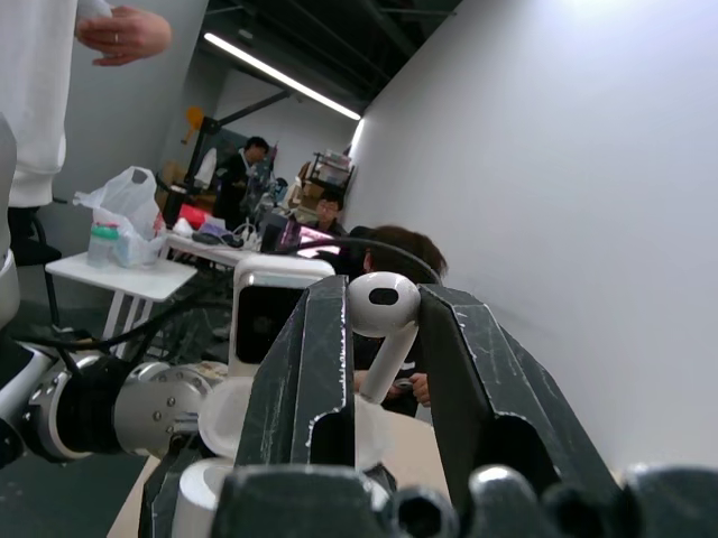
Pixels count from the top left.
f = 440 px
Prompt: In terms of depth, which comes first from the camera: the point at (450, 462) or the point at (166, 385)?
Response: The point at (450, 462) is closer.

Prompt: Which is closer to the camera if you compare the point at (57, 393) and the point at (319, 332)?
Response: Pretty sure it's the point at (319, 332).

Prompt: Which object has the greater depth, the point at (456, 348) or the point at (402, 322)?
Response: The point at (402, 322) is farther.

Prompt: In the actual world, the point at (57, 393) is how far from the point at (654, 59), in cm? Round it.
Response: Best guess: 132 centimeters.

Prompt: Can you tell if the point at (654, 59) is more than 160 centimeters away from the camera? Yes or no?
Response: no

